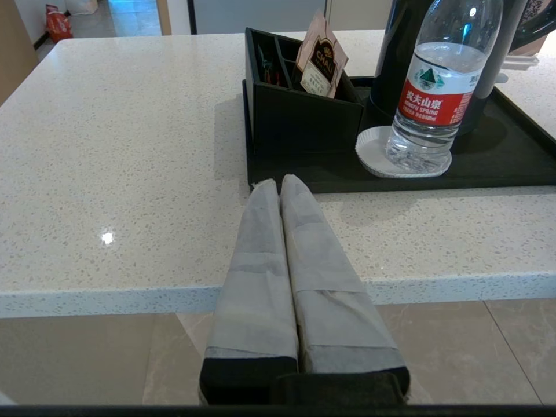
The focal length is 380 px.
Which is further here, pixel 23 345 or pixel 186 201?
pixel 23 345

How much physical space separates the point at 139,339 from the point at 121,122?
0.78 meters

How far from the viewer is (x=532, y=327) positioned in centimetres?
127.2

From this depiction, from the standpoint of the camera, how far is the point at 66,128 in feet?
1.52

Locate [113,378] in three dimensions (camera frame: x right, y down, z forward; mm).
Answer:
(-380, 393, 825)

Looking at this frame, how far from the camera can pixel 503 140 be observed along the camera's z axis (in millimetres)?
474

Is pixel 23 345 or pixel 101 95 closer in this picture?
pixel 23 345

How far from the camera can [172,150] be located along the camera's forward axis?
43.9 cm

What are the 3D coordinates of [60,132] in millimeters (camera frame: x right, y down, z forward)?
(-280, -99, 457)

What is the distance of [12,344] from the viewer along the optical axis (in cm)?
44.2

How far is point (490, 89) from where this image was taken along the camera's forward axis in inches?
17.94

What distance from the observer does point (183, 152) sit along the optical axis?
43.6 centimetres

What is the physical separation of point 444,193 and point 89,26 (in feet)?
12.41

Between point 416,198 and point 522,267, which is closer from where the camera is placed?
point 522,267

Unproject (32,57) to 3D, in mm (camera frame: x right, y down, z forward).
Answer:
(-1757, -1087, 2517)

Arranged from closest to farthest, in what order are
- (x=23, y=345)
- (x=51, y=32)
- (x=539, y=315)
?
(x=23, y=345)
(x=539, y=315)
(x=51, y=32)

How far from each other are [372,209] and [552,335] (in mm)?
1239

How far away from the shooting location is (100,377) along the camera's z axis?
0.74 metres

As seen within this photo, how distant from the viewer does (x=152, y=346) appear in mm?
1175

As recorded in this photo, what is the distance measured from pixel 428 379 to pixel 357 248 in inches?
39.14

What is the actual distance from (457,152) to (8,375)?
24.31 inches

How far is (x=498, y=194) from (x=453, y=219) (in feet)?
0.23

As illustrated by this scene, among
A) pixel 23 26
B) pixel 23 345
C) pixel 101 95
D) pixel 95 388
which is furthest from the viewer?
pixel 23 26
